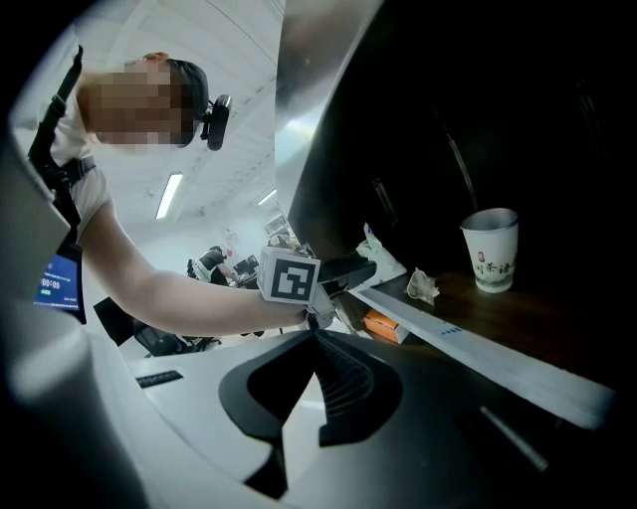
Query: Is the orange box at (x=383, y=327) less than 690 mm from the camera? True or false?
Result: True
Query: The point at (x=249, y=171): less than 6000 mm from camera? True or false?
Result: True
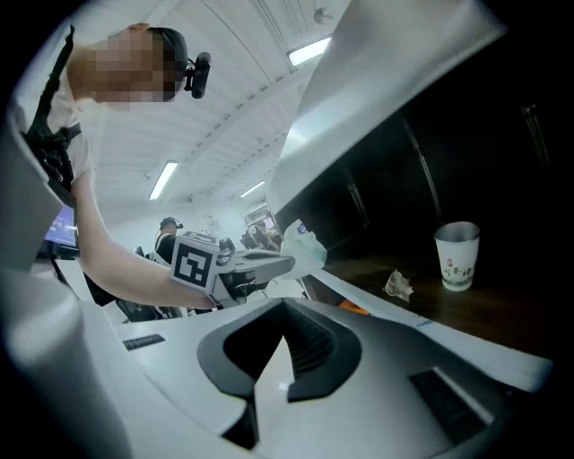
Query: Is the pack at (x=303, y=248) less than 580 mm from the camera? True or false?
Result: True
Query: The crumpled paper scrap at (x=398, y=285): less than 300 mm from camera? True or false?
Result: True
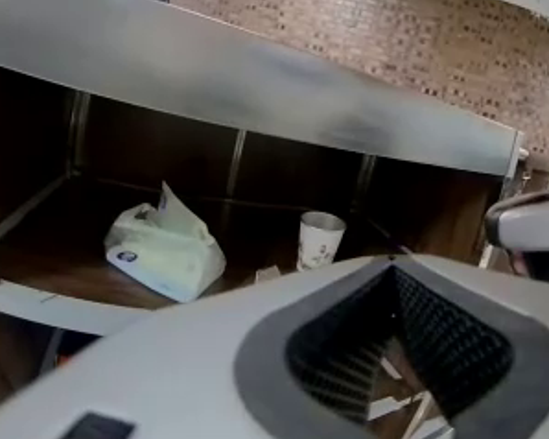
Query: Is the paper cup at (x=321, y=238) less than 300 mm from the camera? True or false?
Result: False
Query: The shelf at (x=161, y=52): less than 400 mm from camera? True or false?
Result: True
